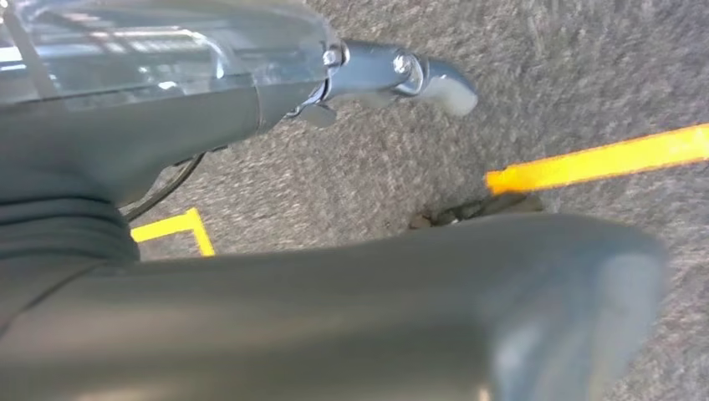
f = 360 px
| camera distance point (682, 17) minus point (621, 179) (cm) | -7.9 |
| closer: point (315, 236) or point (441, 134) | point (441, 134) |
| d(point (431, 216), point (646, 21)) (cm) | 41.3 |
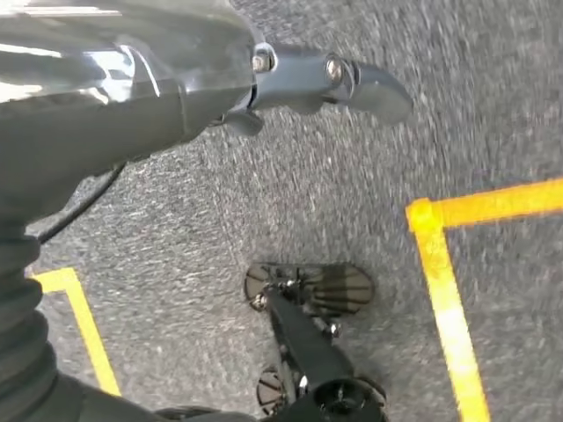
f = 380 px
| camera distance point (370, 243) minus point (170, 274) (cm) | -10.7 |
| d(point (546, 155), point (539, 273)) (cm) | 19.4 |
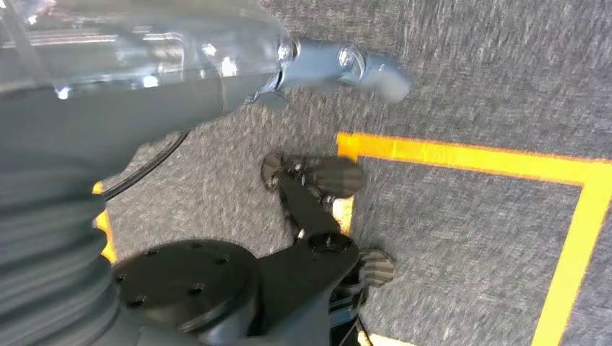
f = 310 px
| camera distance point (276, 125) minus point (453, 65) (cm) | 12.7 |
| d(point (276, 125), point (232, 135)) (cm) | 11.1 |
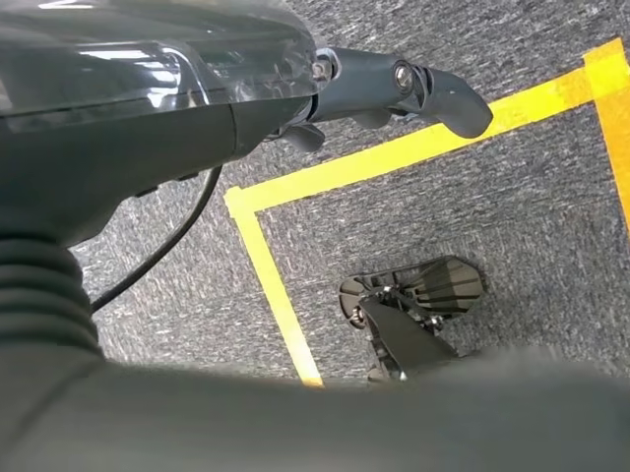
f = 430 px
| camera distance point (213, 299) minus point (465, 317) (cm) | 16.2 |
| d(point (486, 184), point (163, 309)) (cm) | 65.4 |
